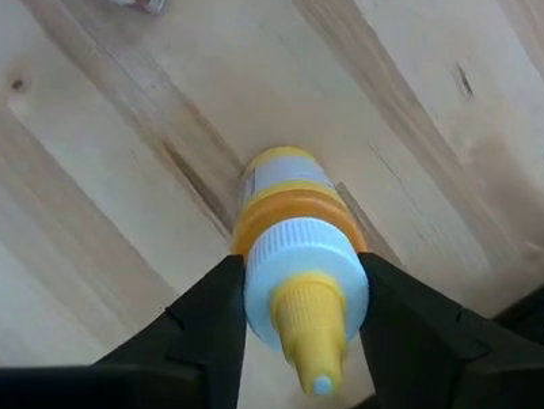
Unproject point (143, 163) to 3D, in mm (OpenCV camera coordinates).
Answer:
(-52, -17, 180)

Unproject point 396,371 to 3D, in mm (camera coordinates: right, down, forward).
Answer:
(23, 30, 80)

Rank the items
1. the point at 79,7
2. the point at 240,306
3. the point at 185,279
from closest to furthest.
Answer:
the point at 240,306
the point at 79,7
the point at 185,279

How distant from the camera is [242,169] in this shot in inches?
7.15

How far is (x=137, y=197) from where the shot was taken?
183mm

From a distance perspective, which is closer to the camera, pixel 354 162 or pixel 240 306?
pixel 240 306

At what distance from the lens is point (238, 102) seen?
0.572 ft

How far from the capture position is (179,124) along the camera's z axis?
0.577ft

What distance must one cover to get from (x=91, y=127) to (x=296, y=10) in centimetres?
9.2

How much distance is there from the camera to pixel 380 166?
0.18m

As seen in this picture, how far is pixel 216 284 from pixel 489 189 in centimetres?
14.4

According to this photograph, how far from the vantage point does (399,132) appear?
0.18 metres

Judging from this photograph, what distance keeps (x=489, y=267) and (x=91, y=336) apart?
0.18 meters

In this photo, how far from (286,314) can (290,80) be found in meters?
0.11

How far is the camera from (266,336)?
0.09 m

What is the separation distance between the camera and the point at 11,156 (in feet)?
0.58

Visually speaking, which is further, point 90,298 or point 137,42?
point 90,298

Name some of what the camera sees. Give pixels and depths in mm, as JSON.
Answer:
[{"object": "yellow squeeze bottle", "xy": [284, 184], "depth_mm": 124}]
